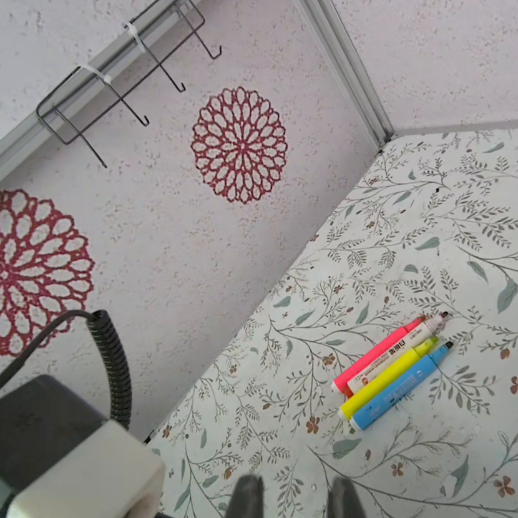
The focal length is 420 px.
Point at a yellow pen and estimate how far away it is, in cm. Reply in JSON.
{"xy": [353, 405], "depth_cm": 41.8}
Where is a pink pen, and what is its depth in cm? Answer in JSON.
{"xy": [395, 337], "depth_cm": 44.4}
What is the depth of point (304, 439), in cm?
44.4
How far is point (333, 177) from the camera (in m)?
0.792
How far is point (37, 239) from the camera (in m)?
0.548
